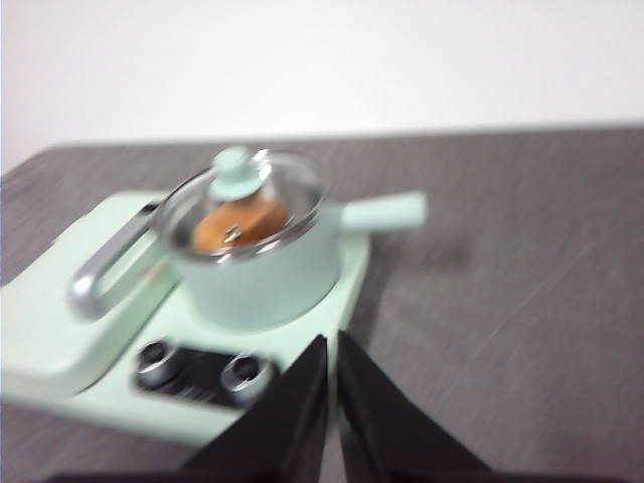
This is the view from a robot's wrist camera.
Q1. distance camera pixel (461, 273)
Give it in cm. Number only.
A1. 49.2

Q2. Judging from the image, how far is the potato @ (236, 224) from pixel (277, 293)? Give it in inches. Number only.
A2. 2.7

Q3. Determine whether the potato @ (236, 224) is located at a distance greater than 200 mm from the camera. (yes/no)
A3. yes

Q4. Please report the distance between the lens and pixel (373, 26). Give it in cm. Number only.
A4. 68.4

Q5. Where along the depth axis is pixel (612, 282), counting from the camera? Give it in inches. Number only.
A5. 17.6

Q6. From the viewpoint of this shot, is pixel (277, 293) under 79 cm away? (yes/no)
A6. yes

